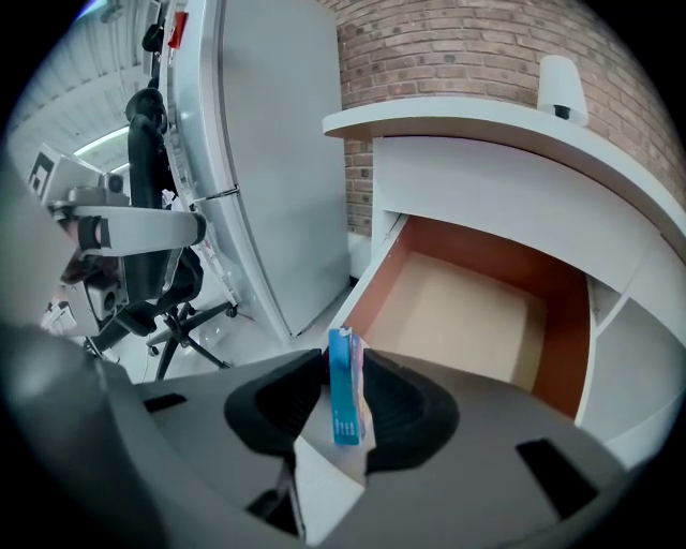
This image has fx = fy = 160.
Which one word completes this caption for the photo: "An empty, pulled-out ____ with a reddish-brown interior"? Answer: Drawer
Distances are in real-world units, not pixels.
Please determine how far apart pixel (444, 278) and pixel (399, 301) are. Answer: Around 87 millimeters
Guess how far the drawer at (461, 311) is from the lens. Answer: Around 206 millimeters
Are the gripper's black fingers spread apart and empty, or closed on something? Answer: Closed on something
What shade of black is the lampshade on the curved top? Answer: It's white, not black
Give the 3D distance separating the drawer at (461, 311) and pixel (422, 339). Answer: Around 75 millimeters
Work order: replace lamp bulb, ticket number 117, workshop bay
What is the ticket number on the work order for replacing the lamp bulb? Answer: The ticket number is 117.
